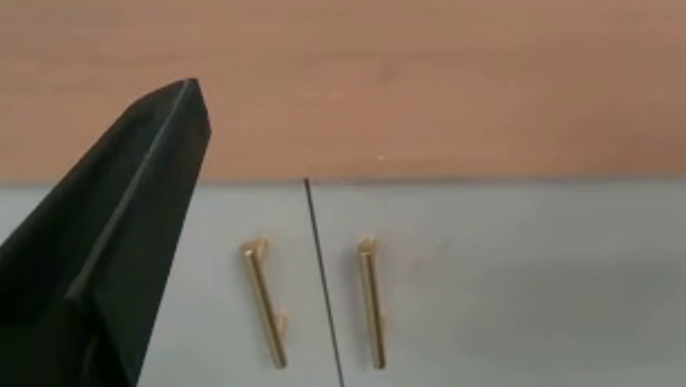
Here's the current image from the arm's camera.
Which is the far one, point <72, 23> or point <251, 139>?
Point <72, 23>
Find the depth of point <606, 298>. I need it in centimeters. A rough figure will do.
57 cm
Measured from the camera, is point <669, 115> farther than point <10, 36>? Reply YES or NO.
NO
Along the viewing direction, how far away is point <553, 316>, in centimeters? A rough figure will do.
59 cm
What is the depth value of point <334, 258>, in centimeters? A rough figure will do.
54 cm
